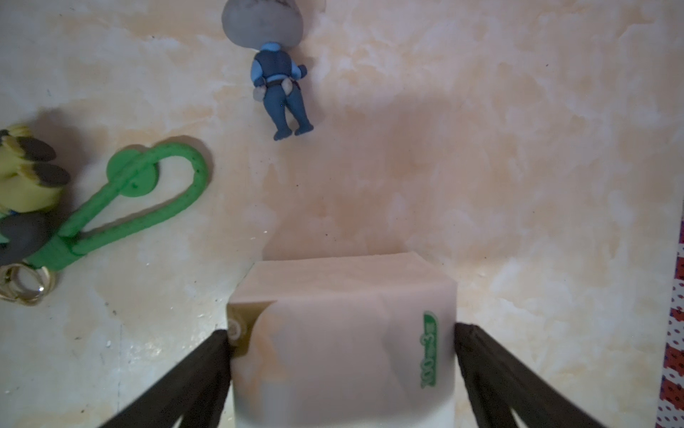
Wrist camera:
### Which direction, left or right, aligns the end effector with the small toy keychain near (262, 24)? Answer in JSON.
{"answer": "left"}

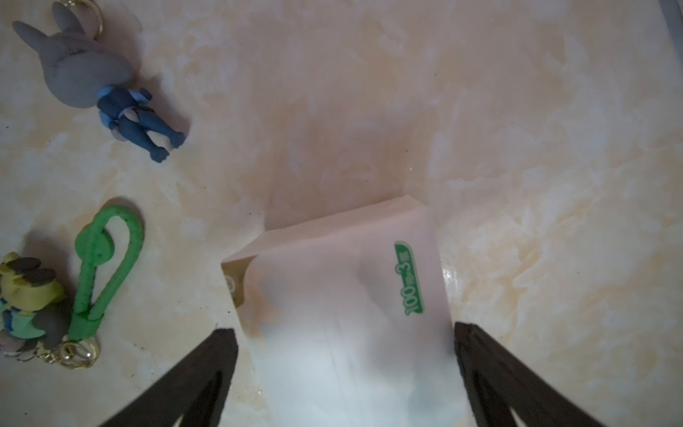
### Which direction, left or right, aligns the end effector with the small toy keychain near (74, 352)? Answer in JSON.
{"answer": "left"}

